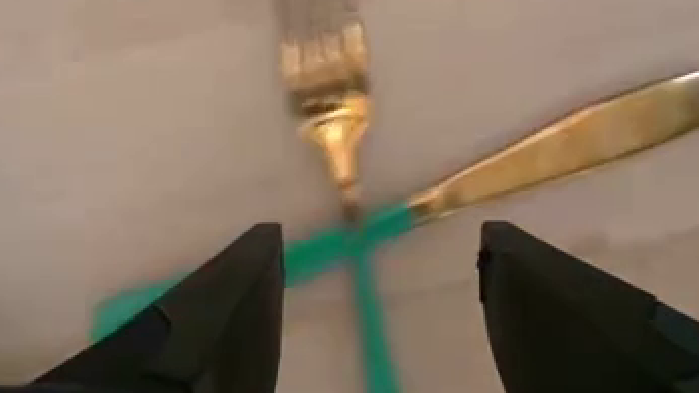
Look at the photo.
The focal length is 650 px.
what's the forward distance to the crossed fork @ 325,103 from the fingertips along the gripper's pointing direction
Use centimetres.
9.3

